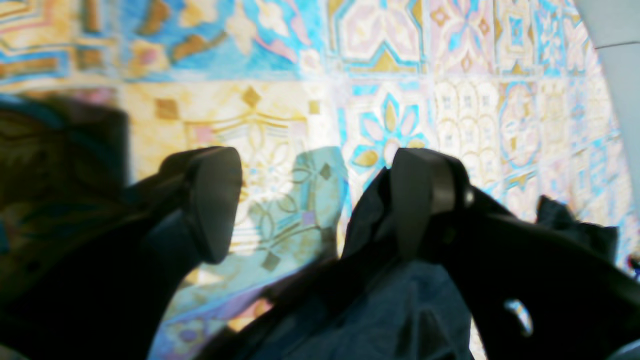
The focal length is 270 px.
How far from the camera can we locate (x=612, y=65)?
31.2 centimetres

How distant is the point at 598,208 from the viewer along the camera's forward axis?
315mm

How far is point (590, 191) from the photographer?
0.973 ft
